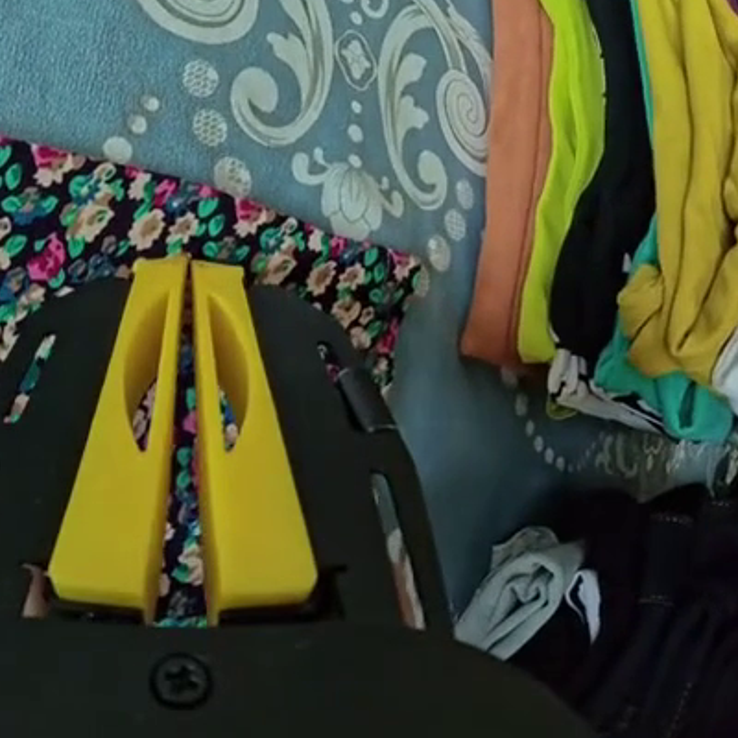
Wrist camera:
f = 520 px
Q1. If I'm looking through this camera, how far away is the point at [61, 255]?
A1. I'd say 13.3 cm.

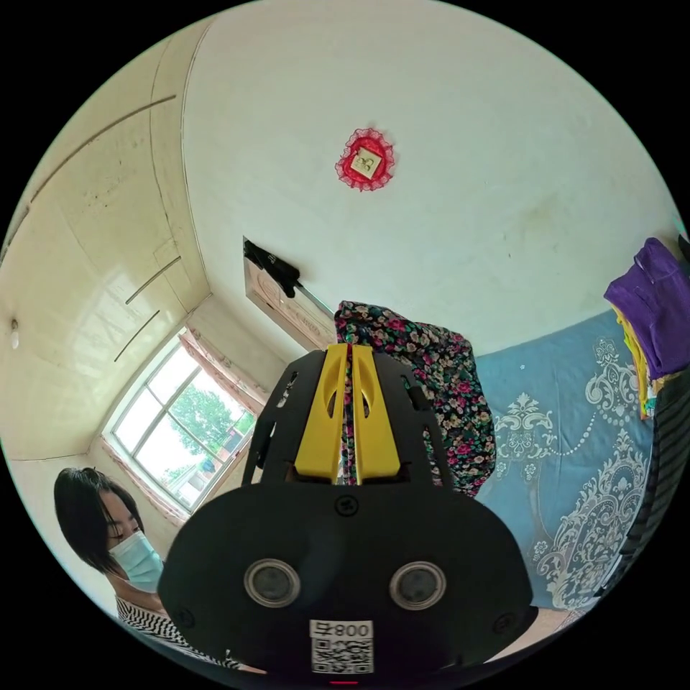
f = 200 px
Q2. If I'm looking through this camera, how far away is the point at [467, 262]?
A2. I'd say 59.7 cm.

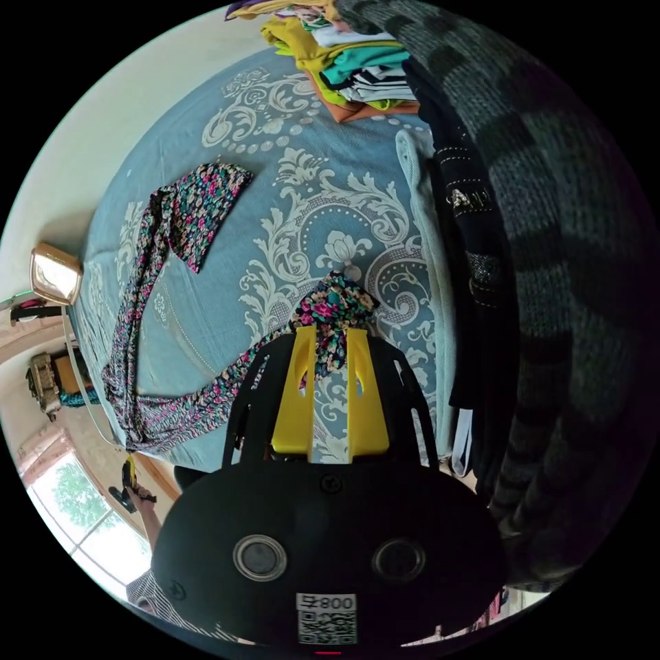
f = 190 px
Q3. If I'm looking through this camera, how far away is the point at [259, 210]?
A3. I'd say 18.6 cm.

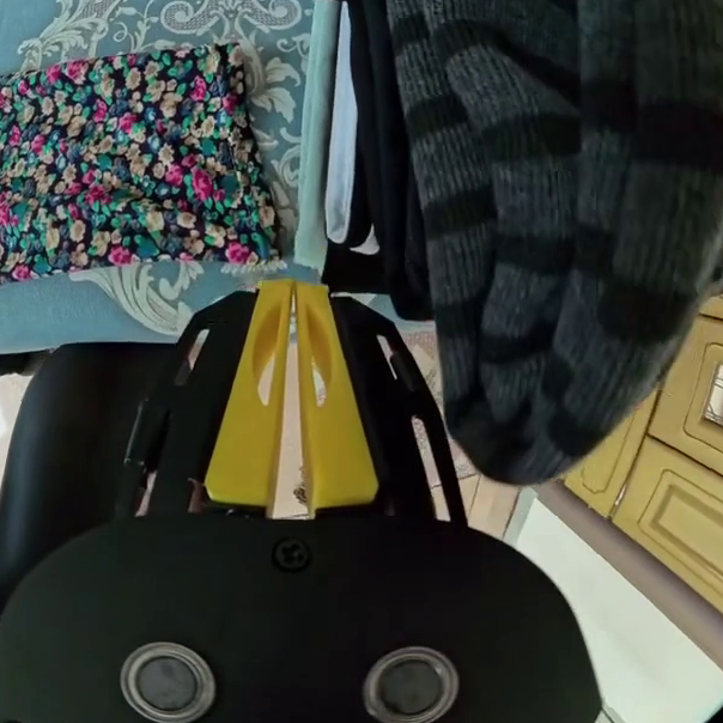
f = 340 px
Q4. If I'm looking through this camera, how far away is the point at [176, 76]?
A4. I'd say 13.2 cm.

